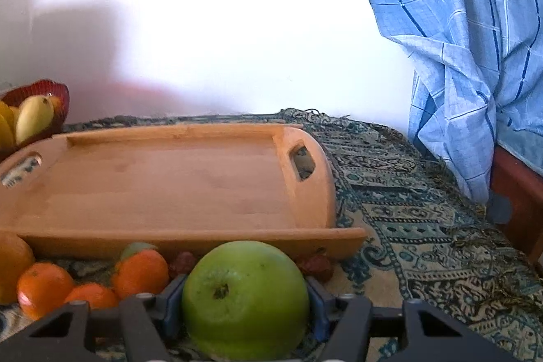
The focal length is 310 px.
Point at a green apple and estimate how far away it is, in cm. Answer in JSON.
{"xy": [244, 298], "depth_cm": 10.3}
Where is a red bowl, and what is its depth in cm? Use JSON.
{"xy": [45, 87], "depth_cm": 52.0}
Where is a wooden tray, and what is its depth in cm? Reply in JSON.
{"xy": [193, 189], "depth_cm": 29.1}
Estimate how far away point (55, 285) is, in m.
0.159
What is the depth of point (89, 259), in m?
0.205
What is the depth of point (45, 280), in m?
0.157
